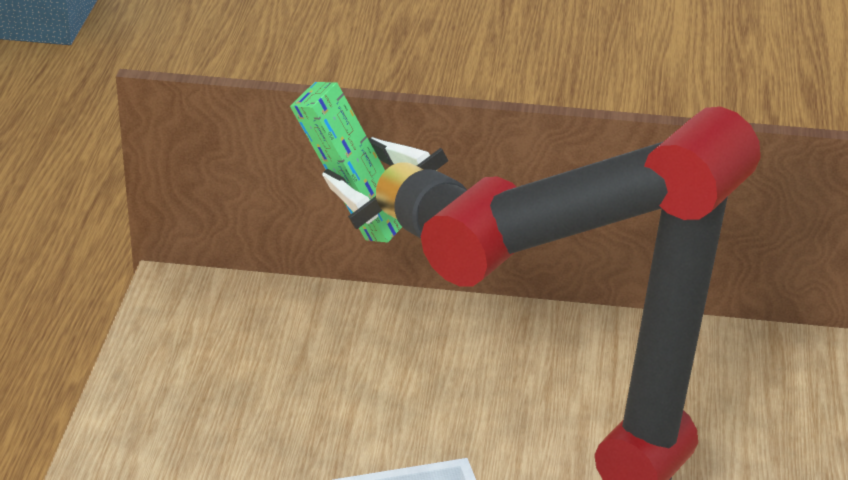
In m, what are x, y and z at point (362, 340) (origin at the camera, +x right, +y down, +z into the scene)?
(-0.079, 0.129, 2.392)

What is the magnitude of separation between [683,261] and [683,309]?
0.198 feet

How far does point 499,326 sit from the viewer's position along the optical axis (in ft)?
7.942

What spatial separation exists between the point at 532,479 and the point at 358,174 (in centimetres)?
43.1

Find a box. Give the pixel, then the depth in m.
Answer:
(344, 148), 2.024 m

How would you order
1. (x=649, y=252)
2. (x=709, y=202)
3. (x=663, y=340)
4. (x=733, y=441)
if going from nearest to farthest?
(x=709, y=202) → (x=663, y=340) → (x=733, y=441) → (x=649, y=252)

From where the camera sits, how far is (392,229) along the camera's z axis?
82.04 inches

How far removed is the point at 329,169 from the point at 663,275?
426 millimetres

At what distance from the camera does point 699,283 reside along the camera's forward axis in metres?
1.817

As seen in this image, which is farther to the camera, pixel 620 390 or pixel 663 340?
pixel 620 390

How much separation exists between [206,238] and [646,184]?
89.5cm

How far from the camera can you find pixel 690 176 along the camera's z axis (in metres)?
1.721

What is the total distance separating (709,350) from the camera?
238.8cm

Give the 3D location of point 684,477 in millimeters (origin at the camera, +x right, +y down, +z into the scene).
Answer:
(307, 280, 2194)

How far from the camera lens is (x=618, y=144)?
2.314 m

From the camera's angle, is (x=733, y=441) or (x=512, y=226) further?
(x=733, y=441)

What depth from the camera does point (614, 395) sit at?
7.587 feet

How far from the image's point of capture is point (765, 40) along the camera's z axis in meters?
4.913
